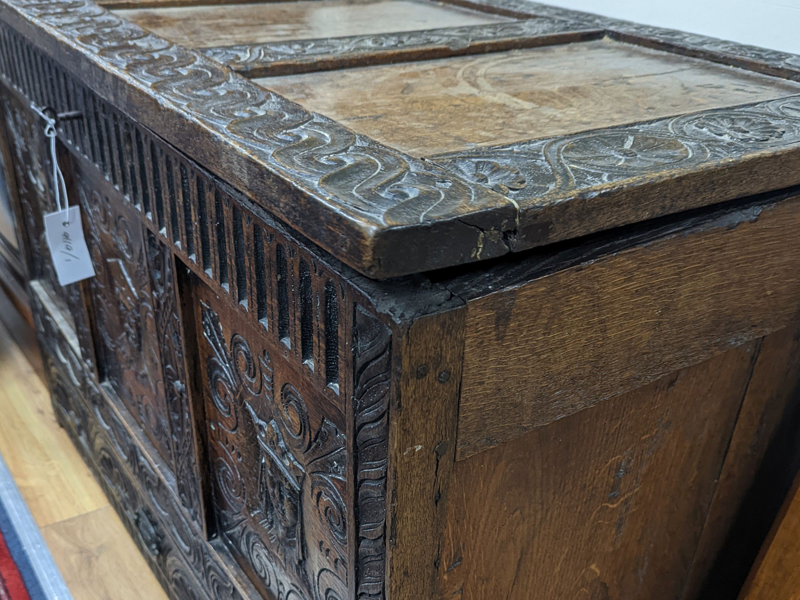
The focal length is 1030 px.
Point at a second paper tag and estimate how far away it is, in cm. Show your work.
Position in the image: (68, 245)
Opposite edges: (60, 211), (75, 280)
Size in pixels = sqrt((75 - 60)^2 + (280 - 211)^2) = 71 px
Physical size ≈ 7.8 cm
Depth = focal length * physical size / size in pixels = 1030 * 7.8 / 71 = 113.2 cm
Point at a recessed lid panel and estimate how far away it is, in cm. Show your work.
Position in the image: (298, 21)
Opposite edges: (116, 10), (484, 14)
Size in pixels = sqrt((484 - 116)^2 + (14 - 10)^2) = 368 px
Physical size ≈ 37.6 cm
Depth = focal length * physical size / size in pixels = 1030 * 37.6 / 368 = 105.2 cm
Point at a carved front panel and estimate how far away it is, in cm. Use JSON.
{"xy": [279, 483], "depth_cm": 88.8}
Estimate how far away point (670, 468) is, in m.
0.83
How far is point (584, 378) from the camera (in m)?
0.71
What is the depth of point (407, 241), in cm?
58.7
